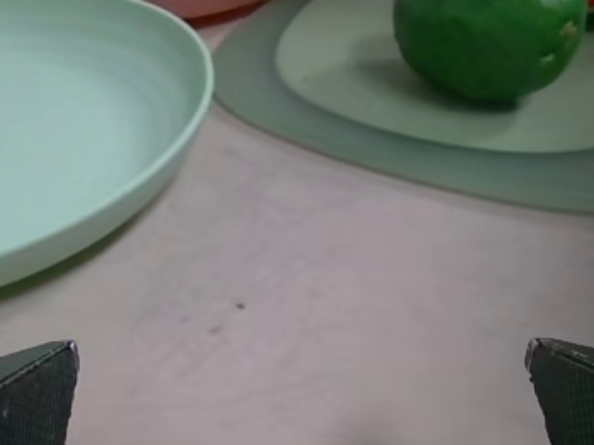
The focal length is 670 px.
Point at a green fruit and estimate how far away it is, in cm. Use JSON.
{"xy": [491, 14], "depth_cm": 20.4}
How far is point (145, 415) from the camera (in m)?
0.156
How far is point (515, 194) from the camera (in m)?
0.206
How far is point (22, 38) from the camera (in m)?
0.284
